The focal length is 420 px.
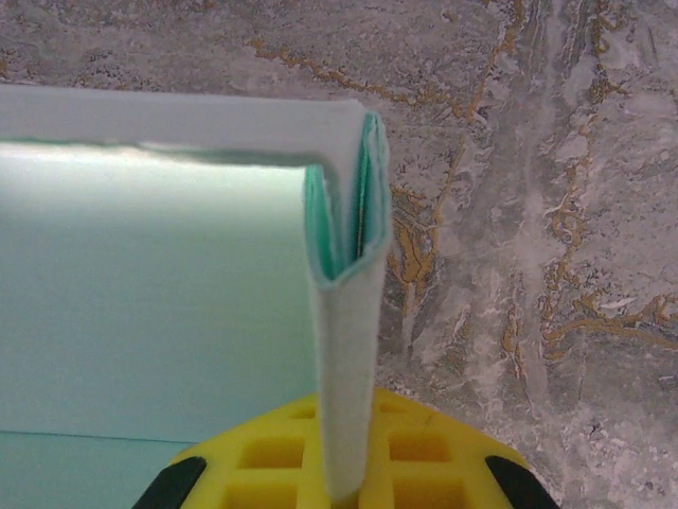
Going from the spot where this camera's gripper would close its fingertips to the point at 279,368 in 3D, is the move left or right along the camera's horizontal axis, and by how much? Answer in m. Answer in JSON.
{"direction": "left", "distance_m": 0.019}

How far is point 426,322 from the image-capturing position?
0.126m

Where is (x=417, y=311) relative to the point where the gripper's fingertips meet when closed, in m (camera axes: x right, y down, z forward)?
(0.023, -0.018, 0.033)

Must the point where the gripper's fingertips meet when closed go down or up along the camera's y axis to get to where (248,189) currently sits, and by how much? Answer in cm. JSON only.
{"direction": "up", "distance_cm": 5.3}

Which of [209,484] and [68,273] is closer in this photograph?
[209,484]

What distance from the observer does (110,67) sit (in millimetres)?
132

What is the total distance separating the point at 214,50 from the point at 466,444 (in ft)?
0.433

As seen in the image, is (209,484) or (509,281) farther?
(509,281)

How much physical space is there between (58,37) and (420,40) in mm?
117

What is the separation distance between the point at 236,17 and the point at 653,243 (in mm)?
150

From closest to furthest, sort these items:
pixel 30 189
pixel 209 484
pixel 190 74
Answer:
1. pixel 209 484
2. pixel 30 189
3. pixel 190 74

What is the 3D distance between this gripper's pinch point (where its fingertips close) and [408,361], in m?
0.038

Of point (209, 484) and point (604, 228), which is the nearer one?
point (209, 484)

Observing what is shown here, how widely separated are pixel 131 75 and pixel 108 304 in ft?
0.241

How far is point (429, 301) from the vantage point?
0.415 feet

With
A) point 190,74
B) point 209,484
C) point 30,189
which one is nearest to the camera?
point 209,484

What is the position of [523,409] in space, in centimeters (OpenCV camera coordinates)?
(5.5, 4.7, 12.4)

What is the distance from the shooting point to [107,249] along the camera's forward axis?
0.376 feet

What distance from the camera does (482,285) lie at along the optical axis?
127mm

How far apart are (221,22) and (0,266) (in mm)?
99

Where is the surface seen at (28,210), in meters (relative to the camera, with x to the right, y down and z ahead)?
(-0.086, -0.012, 0.112)

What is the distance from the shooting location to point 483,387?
12.4 cm

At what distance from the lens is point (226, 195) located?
0.113 m

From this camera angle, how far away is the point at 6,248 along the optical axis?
11.4 centimetres

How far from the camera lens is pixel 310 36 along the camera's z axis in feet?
0.435

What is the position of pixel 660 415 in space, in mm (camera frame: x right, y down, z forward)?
(96, 48, 124)
